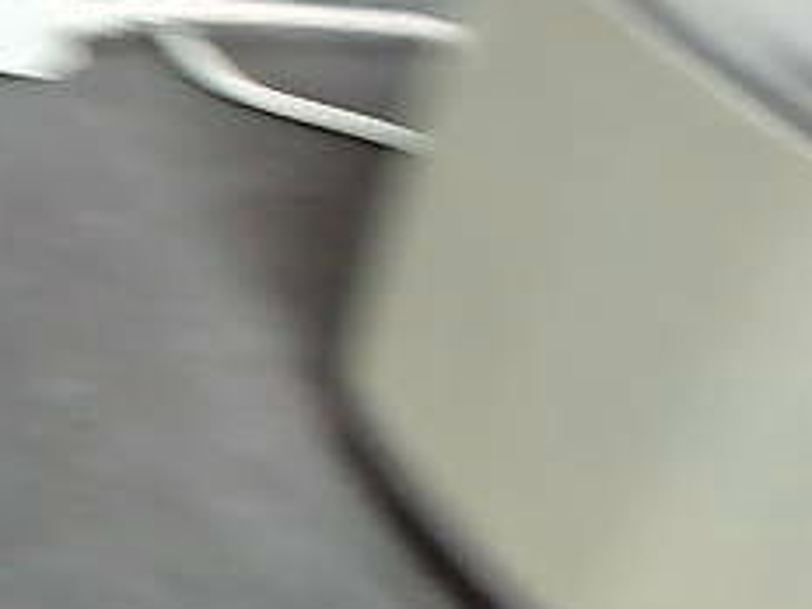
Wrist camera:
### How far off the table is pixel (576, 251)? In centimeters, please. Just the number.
12.2

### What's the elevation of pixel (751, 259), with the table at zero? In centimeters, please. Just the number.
14.8

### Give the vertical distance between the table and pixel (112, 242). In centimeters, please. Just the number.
0.0

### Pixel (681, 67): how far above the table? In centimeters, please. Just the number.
17.1

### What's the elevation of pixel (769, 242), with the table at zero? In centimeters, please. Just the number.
15.3

